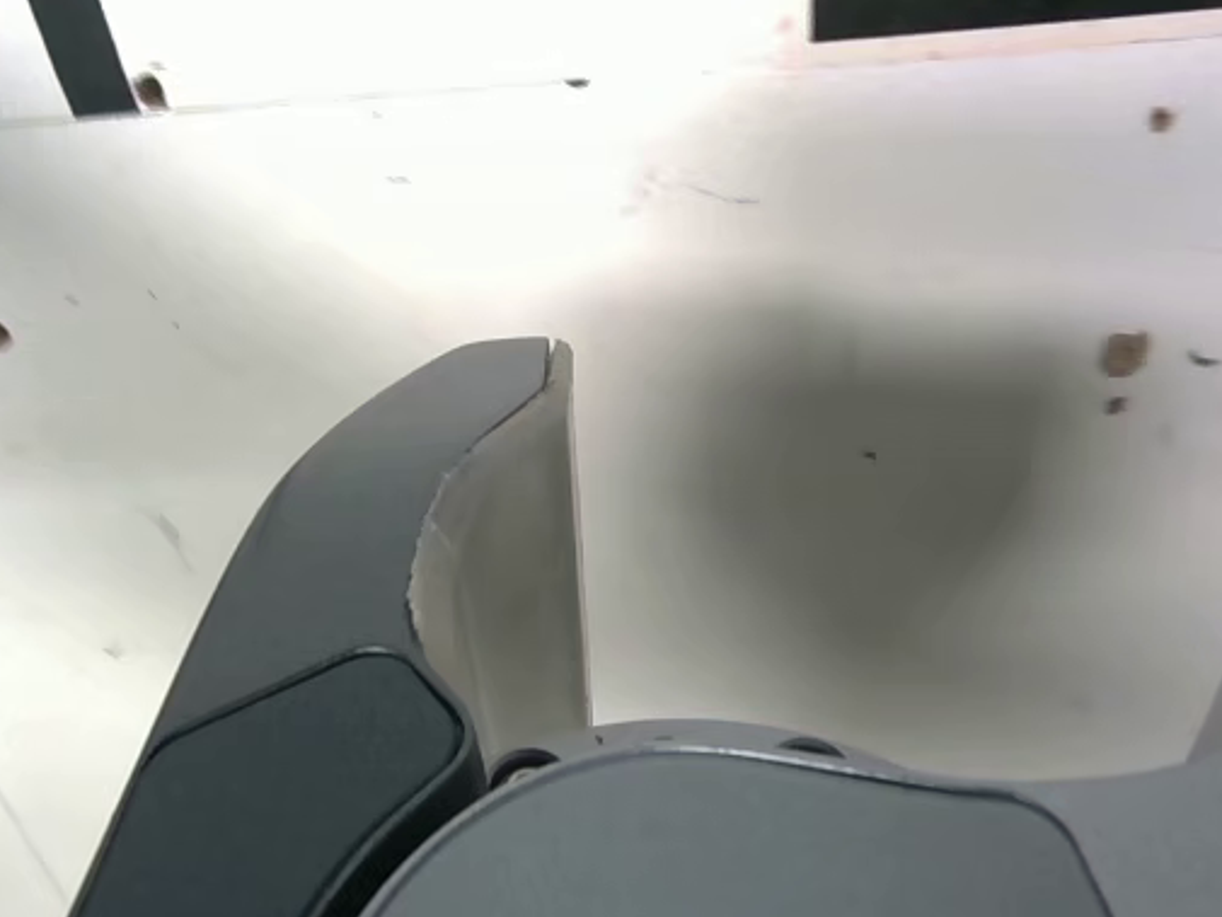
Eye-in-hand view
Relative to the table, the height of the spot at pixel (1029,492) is 0 mm.
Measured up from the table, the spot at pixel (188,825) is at 191 mm.
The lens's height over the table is 226 mm.
